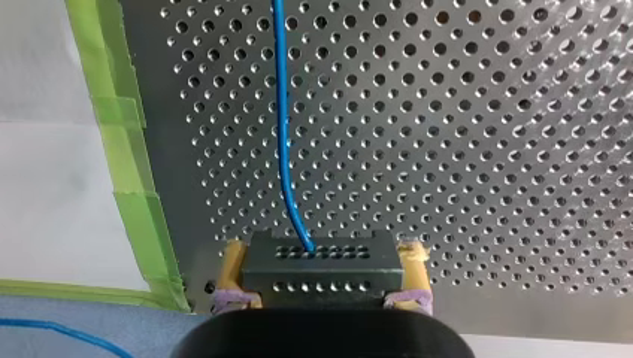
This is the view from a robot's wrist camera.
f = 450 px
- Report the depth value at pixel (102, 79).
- Pixel (102, 79) sits about 35.2 centimetres away.
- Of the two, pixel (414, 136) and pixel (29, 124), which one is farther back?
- Pixel (29, 124) is more distant.
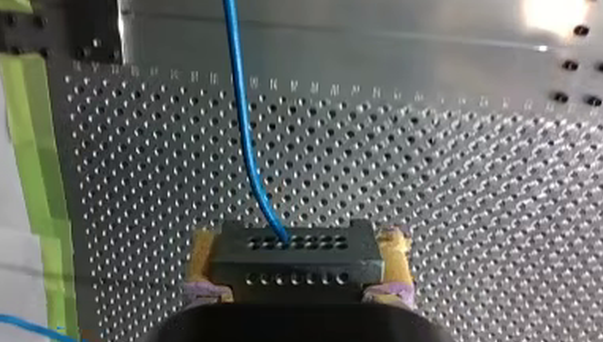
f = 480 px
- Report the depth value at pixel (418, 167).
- Pixel (418, 167) sits about 48.6 centimetres away.
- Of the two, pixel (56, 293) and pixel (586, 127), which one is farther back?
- Pixel (56, 293) is more distant.
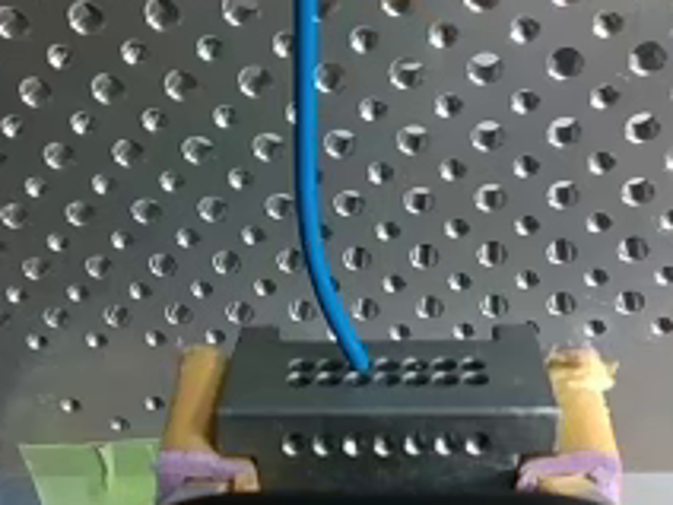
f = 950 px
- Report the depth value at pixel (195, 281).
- Pixel (195, 281) sits about 29.5 centimetres away.
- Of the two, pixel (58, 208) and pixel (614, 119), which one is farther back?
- Pixel (58, 208) is more distant.
